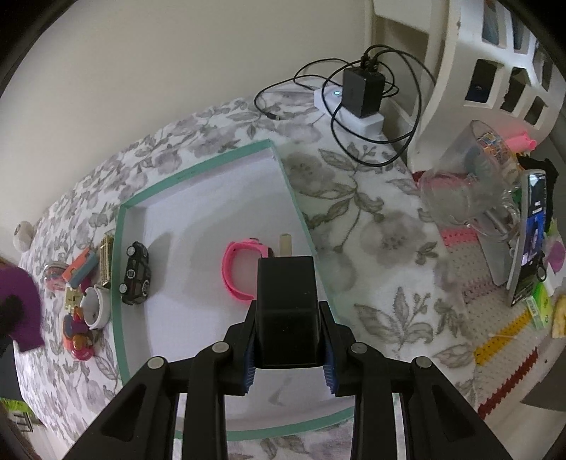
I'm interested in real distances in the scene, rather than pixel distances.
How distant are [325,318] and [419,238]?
0.168m

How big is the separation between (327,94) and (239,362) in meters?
0.355

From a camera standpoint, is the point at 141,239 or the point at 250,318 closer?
the point at 250,318

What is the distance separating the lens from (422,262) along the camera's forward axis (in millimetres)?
193

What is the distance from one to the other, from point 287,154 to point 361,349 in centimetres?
25.7

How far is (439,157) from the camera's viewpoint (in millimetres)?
208

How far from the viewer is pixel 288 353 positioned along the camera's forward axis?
0.084 m

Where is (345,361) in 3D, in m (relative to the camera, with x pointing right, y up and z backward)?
(0.022, -0.042, -0.072)

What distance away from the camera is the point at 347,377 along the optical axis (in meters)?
0.066

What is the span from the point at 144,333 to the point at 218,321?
101 millimetres

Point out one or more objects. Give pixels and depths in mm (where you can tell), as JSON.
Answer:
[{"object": "black toy car", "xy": [136, 274], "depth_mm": 199}, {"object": "white basket", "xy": [488, 64]}, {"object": "glass mug", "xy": [471, 184]}, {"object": "white cup", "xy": [96, 306]}, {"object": "pink watch band", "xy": [232, 272]}, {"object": "purple toy", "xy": [19, 308]}]

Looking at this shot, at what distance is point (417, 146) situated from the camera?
8.61 inches

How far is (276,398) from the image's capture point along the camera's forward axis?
6.43 inches

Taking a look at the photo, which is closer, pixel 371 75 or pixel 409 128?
pixel 371 75

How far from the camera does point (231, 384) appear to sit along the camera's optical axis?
0.210 feet

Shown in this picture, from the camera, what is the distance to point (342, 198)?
9.15 inches

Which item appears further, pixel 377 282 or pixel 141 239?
pixel 141 239

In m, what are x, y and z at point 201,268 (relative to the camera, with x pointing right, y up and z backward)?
(-0.091, -0.021, -0.220)
